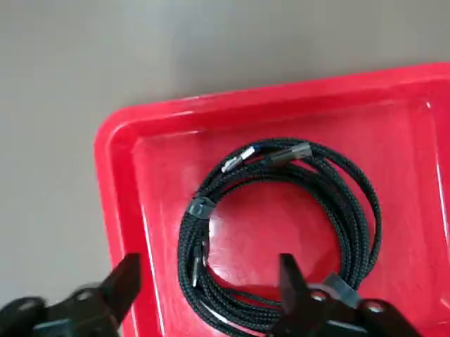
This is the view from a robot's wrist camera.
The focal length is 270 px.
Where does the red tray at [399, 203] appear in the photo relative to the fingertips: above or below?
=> In the photo, the red tray at [399, 203] is above the fingertips.
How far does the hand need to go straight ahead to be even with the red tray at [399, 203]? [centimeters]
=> Approx. 10.8 centimetres.
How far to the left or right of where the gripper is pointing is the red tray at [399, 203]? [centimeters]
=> Around 17.3 centimetres to the right.
